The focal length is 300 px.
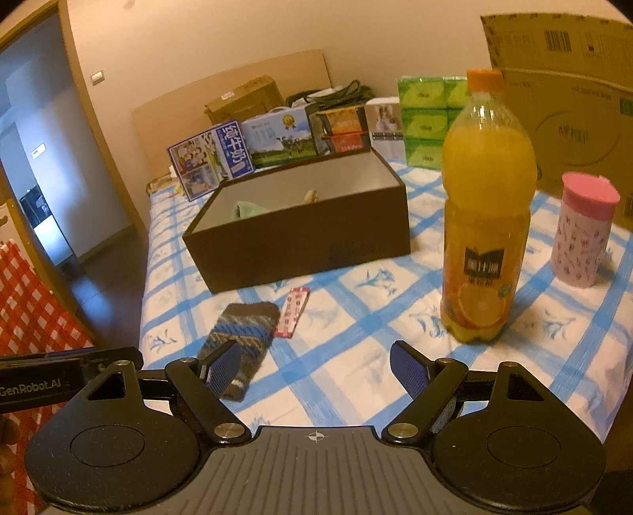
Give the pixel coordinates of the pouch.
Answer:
(241,337)

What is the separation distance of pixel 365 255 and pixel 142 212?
5.729ft

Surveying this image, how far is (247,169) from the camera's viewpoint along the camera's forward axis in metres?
1.060

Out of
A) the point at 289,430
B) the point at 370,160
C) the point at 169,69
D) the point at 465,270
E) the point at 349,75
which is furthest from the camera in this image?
the point at 349,75

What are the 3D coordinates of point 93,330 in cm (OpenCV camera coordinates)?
(-143.6, 36.5, 147.7)

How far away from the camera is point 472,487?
40 mm

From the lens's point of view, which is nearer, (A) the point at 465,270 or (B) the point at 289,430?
(B) the point at 289,430

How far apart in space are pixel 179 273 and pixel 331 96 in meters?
1.395

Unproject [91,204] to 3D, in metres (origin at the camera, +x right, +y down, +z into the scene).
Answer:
(-2.229, -0.684, 2.240)

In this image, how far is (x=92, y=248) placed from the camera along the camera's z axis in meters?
2.432

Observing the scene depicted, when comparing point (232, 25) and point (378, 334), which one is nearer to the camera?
point (378, 334)

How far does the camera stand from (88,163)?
2.045 m

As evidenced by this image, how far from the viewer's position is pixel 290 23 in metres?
1.472

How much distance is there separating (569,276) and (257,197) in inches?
24.01

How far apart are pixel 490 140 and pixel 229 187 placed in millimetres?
551

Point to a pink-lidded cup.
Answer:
[582, 234]

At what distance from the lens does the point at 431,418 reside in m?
0.066

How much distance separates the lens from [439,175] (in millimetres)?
661

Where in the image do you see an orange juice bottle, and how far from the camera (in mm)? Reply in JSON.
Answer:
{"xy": [483, 222], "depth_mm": 210}

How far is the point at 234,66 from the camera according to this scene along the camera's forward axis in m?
1.480
